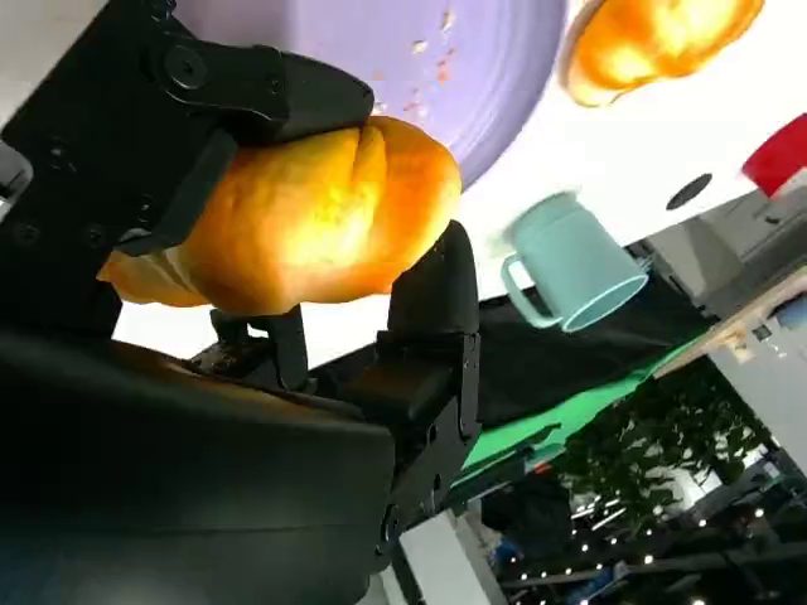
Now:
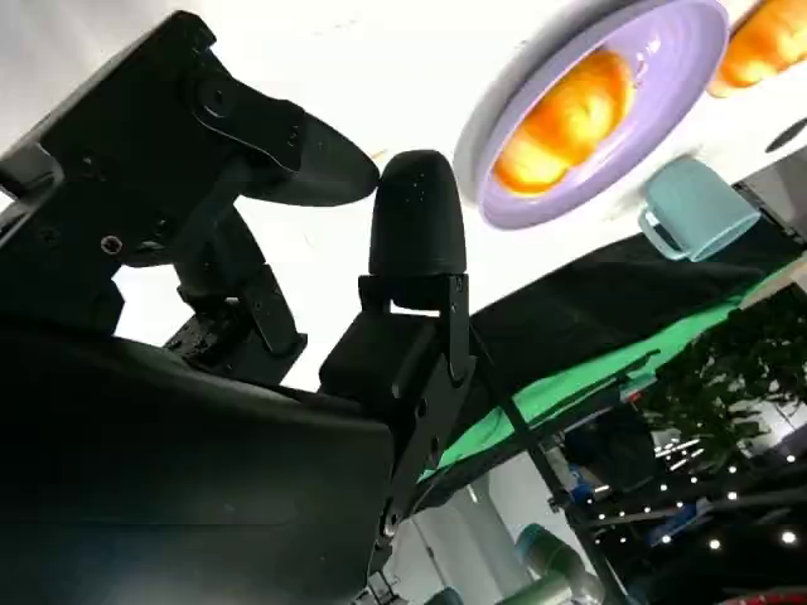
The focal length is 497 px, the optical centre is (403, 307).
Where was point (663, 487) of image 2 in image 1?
[585, 547]
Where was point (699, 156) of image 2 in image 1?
[582, 200]
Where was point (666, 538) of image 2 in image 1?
[584, 602]
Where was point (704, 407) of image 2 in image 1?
[622, 472]
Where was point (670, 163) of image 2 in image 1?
[541, 202]
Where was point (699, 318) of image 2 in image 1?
[601, 391]
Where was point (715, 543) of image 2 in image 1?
out of view
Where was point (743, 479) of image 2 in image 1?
[659, 542]
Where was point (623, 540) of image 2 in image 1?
[543, 602]
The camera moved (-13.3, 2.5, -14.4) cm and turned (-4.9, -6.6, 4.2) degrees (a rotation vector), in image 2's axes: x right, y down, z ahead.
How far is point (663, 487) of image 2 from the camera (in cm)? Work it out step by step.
In image 1: (585, 547)
Lens distortion: small
With the camera's turn undone = (585, 547) rotated by (4.9, 6.6, -4.2) degrees = (661, 491)
Parallax in y = 491 − 487 = 4 px, too small to triangulate
Depth by eye ≈ 525.1 cm
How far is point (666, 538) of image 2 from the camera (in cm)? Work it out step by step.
In image 1: (584, 602)
Lens distortion: small
With the camera's turn undone = (584, 602) rotated by (4.9, 6.6, -4.2) degrees = (662, 545)
Parallax in y = 545 − 538 = 7 px, too small to triangulate
Depth by eye ≈ 496.5 cm
